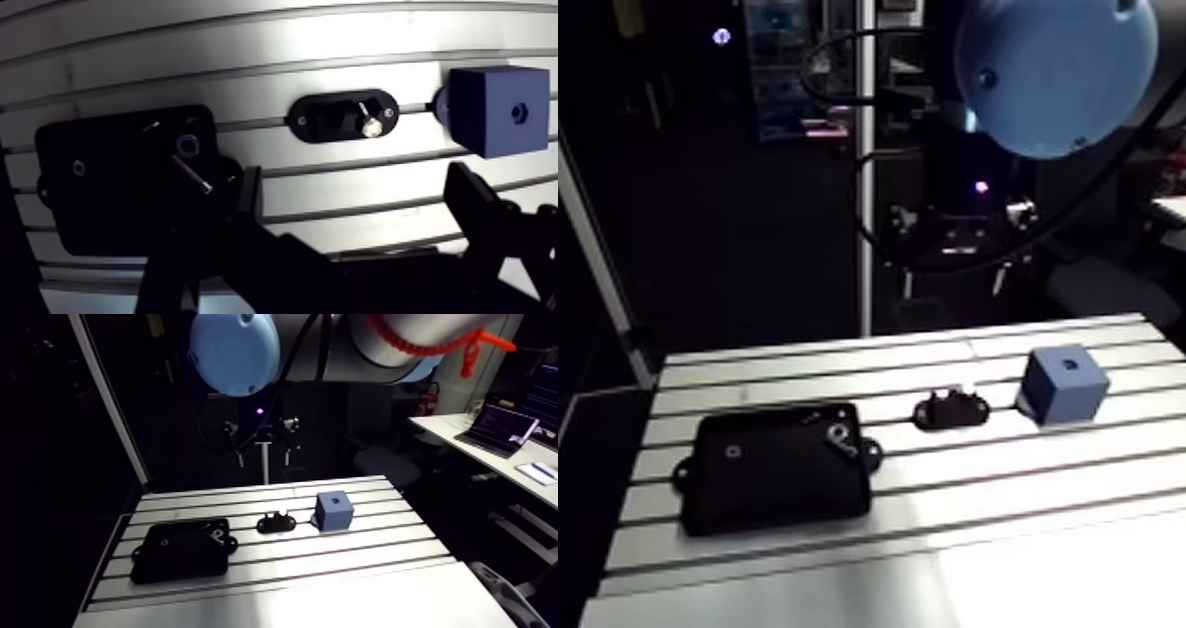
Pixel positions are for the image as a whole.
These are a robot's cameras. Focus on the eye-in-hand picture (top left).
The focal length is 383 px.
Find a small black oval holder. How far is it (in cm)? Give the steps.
Location: (318, 119)
Edge pixels: (285, 121), (400, 111)
Size in the image = √((400 − 285)² + (121 − 111)²) = 115 px
Actual size ≈ 10.8 cm
Distance = focal length × actual size / size in the image = 383 × 10.8 / 115 = 36.0 cm
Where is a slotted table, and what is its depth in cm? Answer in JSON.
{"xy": [266, 29], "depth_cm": 33.9}
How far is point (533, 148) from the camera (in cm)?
29.5
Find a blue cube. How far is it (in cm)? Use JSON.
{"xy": [495, 110], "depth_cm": 28.7}
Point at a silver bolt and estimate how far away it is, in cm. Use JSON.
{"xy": [370, 122], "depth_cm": 30.7}
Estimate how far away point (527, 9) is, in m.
0.342
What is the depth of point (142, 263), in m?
0.388
